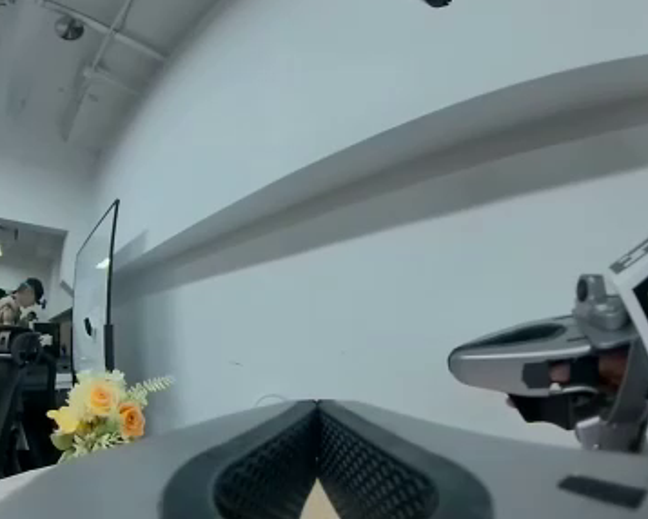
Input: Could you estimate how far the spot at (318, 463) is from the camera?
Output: ~3.8 inches.
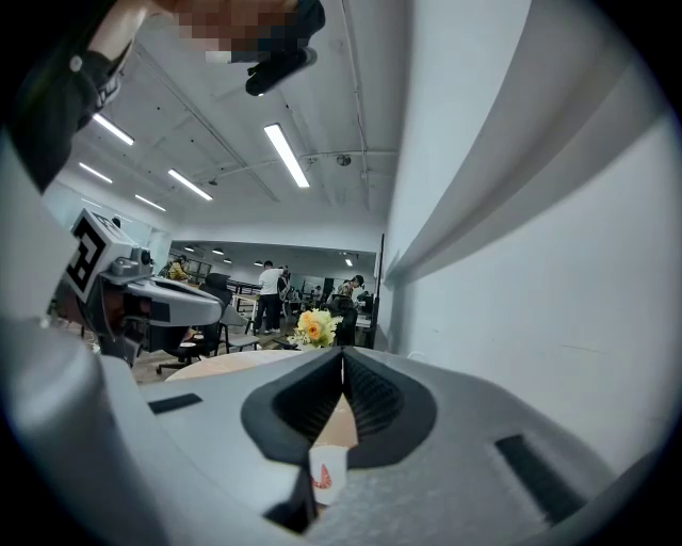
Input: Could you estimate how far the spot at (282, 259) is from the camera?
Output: ~213.3 inches.
